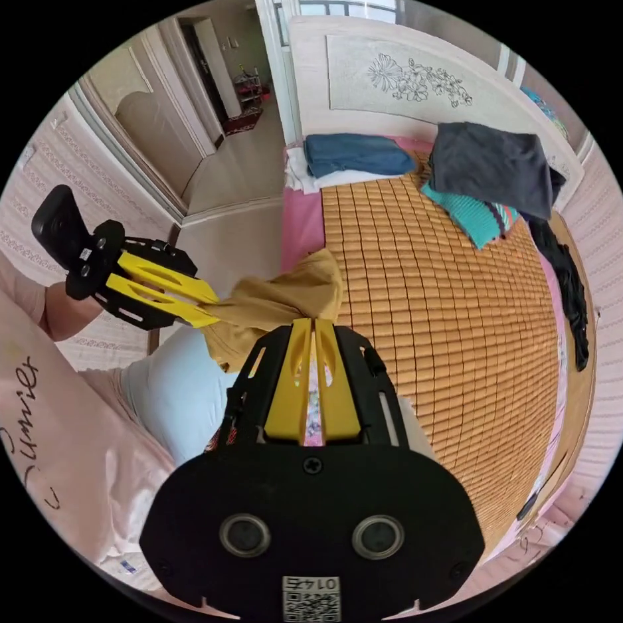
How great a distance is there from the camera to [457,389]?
0.260m

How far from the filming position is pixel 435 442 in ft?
0.785

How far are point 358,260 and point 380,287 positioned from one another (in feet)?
0.220

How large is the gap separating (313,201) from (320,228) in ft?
0.264

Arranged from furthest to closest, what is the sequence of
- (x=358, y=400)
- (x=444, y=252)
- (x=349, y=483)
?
(x=444, y=252) > (x=358, y=400) > (x=349, y=483)

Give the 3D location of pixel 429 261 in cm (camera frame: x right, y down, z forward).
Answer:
(24.1, -10.5, 33.1)

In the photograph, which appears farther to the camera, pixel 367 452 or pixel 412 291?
pixel 412 291

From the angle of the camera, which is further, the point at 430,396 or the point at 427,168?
the point at 427,168

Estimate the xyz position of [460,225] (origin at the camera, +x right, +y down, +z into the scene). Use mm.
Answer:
(358, -212, 338)

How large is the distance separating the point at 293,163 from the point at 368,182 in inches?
7.69

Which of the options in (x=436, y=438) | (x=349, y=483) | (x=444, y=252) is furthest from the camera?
(x=444, y=252)

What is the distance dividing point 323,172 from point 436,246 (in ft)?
0.997

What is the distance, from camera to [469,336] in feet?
0.935

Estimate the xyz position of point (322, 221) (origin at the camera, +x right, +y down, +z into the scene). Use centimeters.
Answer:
(2.3, -19.1, 37.1)

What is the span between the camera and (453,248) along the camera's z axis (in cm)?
33.9

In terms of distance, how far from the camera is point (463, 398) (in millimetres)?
254

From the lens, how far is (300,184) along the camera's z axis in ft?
1.266

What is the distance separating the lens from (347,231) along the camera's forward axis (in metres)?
0.359

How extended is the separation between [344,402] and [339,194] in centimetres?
44.7

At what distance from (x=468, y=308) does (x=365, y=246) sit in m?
0.249

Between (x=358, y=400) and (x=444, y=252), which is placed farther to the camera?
(x=444, y=252)

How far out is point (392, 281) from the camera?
1.060ft

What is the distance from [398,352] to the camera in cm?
28.8
